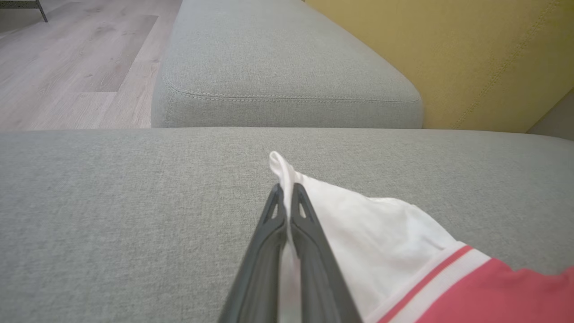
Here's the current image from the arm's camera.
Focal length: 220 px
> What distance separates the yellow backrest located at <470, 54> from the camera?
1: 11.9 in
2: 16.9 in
2: 16.9 in
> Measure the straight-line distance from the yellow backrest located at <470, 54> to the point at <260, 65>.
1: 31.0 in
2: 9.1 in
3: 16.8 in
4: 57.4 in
3: 16.8 in
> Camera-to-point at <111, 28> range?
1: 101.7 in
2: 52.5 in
2: 52.5 in
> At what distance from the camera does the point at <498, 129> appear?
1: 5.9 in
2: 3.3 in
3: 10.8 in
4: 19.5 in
4: 19.5 in
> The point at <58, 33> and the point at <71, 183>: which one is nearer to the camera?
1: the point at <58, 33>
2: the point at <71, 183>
2: the point at <71, 183>
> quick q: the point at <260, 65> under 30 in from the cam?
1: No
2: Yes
2: Yes
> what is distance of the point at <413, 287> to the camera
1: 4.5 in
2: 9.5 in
1: 4.5 in
